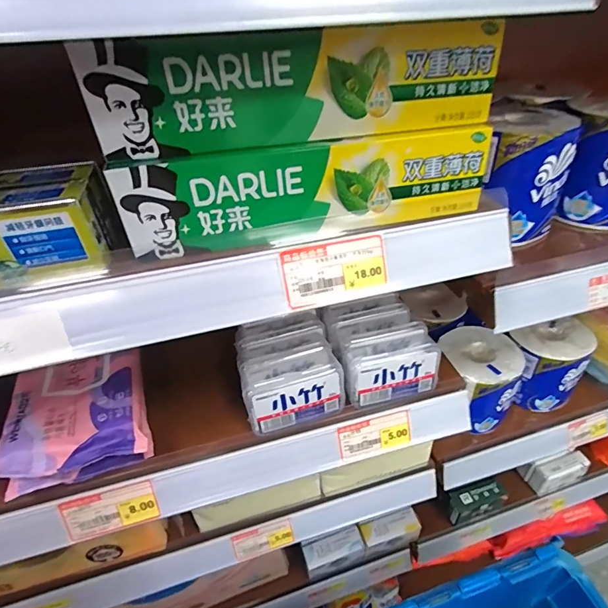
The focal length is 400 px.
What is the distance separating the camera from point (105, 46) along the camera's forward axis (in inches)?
8.00

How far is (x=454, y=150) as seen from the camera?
10.29 inches

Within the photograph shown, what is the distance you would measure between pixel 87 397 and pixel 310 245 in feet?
0.803

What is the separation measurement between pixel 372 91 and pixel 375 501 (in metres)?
0.454

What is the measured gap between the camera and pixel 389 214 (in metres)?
0.276

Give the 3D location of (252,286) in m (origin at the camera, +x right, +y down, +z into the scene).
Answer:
(-0.033, -0.010, 0.258)

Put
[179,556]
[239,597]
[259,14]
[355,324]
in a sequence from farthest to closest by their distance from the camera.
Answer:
[239,597], [179,556], [355,324], [259,14]

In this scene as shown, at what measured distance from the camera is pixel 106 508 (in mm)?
328

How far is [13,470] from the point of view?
0.301 metres

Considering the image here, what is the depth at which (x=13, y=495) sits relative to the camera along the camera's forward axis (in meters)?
0.310

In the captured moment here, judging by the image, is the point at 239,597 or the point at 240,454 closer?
the point at 240,454

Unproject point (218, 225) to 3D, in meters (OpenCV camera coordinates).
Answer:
(-0.052, -0.048, 0.256)

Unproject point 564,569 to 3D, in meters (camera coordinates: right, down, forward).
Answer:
(0.304, 0.310, 0.430)

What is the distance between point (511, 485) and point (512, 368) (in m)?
0.408

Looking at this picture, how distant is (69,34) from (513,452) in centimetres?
60.3

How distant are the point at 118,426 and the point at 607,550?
1276 millimetres

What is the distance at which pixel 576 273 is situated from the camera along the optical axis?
35.1cm

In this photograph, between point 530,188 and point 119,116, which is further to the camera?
point 530,188

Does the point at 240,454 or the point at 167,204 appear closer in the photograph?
the point at 167,204

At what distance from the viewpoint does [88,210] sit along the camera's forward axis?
0.781 ft

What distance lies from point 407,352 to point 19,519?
34.2 centimetres

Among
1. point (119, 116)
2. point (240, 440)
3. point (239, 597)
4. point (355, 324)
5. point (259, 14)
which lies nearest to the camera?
point (259, 14)

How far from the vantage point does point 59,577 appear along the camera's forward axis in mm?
420
